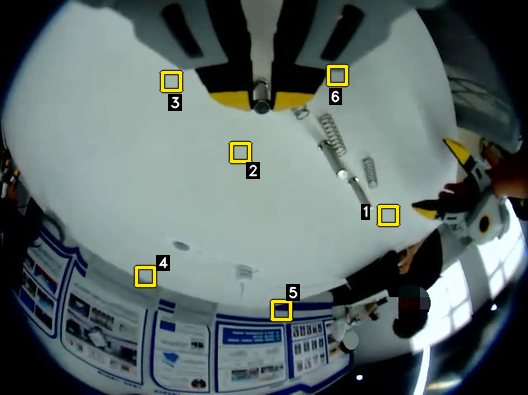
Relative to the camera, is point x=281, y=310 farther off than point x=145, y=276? yes
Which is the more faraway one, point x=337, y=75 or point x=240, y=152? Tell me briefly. Point x=240, y=152 is deeper.
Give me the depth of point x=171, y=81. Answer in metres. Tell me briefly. Roughly 0.132 meters from the viewpoint.
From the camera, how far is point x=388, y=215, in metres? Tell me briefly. Its depth is about 0.297 meters.
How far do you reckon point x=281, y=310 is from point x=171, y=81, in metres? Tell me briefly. Somewhere around 3.120 meters.
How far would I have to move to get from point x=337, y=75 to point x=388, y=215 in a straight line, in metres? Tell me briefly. I'd say 0.307 meters.
